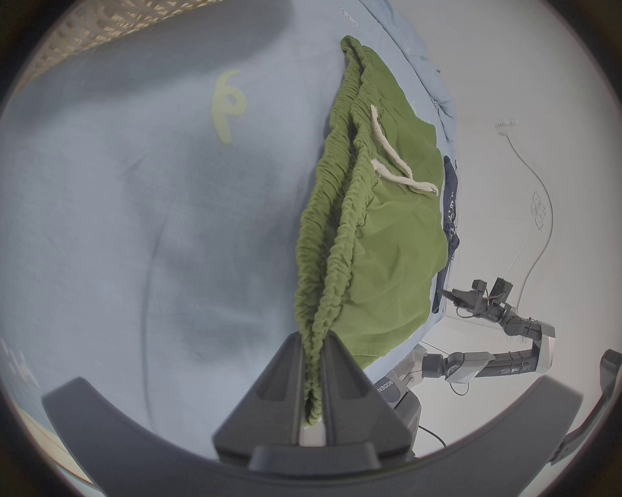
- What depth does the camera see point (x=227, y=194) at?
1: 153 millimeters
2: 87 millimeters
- 2
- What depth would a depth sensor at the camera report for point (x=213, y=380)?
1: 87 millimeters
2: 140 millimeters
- 1
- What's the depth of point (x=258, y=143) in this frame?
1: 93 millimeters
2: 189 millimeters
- 1
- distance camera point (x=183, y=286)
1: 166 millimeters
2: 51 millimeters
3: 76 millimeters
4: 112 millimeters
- 3
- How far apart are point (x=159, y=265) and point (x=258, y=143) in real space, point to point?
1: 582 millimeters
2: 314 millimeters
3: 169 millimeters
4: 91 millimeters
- 4
